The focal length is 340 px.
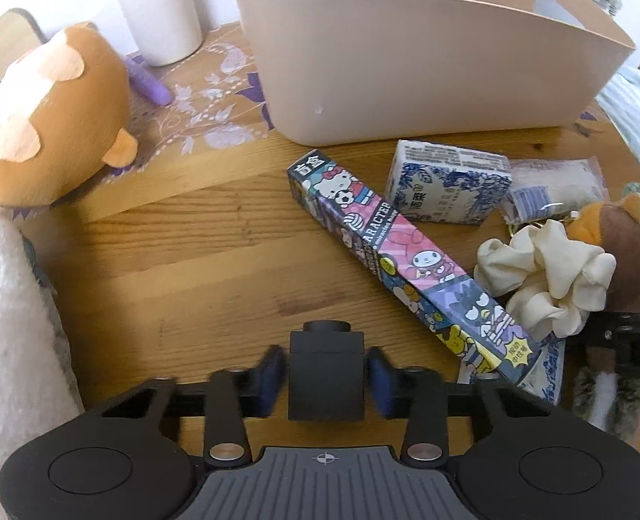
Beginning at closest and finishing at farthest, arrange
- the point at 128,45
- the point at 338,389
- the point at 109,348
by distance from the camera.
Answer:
the point at 338,389 < the point at 109,348 < the point at 128,45

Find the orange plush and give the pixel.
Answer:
[49, 120]

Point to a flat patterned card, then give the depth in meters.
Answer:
[552,376], 0.143 meters

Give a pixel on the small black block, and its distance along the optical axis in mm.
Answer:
(326,380), 122 mm

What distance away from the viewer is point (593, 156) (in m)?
0.22

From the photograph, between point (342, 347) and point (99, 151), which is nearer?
point (342, 347)

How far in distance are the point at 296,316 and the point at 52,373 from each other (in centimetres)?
12.9

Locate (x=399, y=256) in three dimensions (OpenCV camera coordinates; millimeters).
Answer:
(36, -2, 150)

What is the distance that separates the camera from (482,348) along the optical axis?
12.8 cm

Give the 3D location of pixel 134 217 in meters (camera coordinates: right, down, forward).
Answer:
(-0.123, -0.030, 0.197)

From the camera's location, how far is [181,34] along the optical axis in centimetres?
23.7

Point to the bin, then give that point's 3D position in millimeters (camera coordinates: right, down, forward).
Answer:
[417,70], at (49, -98, 147)

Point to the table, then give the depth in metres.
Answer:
(170,268), 0.184 metres

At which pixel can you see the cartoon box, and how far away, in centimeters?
[399,268], 14.8 centimeters

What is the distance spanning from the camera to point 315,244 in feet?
0.62

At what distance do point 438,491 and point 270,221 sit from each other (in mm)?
168

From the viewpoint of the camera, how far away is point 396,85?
157 mm

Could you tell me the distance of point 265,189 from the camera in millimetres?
203

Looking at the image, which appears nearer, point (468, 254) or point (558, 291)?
point (558, 291)

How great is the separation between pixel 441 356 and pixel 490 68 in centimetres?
16.2

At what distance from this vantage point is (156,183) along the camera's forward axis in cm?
20.6

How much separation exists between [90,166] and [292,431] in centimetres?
20.7

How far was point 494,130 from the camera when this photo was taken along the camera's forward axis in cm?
21.2
